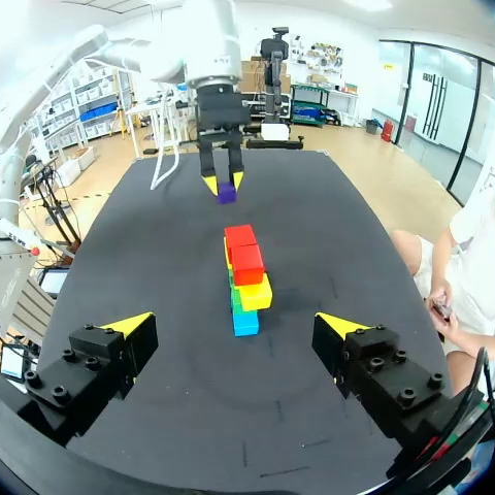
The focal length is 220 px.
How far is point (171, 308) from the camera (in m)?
0.300
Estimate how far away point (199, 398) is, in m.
0.209
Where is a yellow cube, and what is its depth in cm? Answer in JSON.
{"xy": [255, 296], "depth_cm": 22.1}
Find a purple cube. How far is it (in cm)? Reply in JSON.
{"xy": [226, 188], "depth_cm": 37.7}
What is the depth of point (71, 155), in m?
2.326
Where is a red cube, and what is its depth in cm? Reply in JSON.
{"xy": [249, 263], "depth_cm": 21.5}
